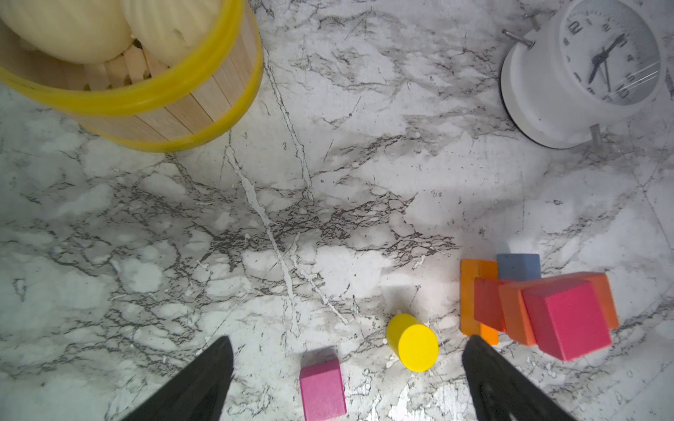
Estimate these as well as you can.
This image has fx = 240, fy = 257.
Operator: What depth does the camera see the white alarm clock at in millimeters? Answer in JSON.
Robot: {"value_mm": 197}
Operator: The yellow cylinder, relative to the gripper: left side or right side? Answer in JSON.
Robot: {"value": "right"}
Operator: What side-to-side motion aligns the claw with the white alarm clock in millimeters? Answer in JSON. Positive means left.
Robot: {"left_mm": -202}
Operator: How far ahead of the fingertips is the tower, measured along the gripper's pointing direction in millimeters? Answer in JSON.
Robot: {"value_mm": 26}
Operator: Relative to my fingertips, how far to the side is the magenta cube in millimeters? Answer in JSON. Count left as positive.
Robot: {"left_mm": 16}
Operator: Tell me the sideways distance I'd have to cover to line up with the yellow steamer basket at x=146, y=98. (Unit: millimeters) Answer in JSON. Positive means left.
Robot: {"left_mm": 117}
